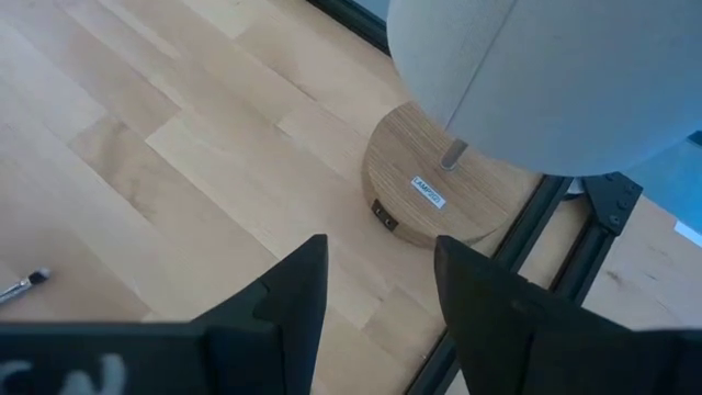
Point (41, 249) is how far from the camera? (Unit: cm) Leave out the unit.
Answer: 29
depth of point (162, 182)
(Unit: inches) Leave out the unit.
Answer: 12
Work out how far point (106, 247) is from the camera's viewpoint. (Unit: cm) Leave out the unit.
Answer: 29
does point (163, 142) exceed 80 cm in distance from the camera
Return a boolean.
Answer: false
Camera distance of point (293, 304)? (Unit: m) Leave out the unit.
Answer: 0.07
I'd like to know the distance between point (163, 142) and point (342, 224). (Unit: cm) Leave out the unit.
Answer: 18
